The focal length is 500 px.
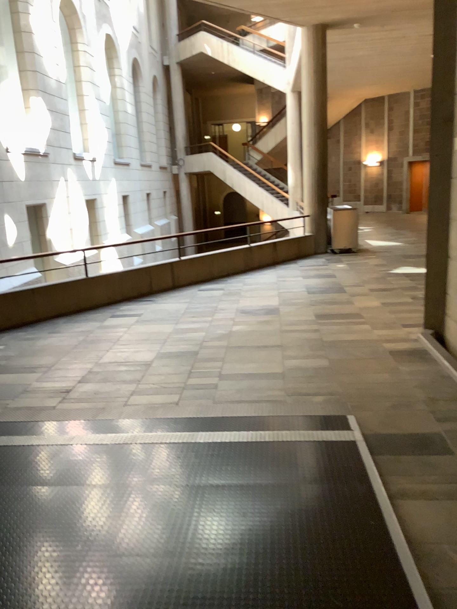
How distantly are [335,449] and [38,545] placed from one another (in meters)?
1.80

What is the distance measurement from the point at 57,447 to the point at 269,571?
6.28ft

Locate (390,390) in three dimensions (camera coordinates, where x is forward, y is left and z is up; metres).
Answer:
(4.14, -1.34, -0.76)

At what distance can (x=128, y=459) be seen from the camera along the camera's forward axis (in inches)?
129

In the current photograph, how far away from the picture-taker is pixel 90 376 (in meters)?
4.88

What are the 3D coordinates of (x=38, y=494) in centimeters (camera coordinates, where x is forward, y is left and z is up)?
(290, 109, -114)

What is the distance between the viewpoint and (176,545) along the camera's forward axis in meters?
2.38

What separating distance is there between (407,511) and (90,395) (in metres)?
2.79

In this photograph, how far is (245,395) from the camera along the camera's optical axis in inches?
167

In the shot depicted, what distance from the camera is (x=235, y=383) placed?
178 inches

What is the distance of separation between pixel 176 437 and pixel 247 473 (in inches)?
28.4

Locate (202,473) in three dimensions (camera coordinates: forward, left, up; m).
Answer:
(3.04, 0.15, -1.06)

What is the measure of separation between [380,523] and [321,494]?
362 millimetres

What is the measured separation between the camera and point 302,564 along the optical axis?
87.0 inches

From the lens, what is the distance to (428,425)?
3.57m

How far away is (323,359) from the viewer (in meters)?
4.92

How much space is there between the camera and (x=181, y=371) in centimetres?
492
